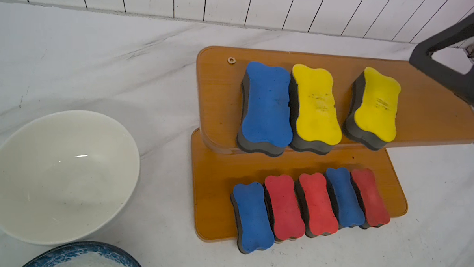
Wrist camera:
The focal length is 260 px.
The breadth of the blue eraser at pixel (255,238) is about three centimetres.
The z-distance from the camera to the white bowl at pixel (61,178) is twenty-eight centimetres.
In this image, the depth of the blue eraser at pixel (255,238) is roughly twenty-eight centimetres.
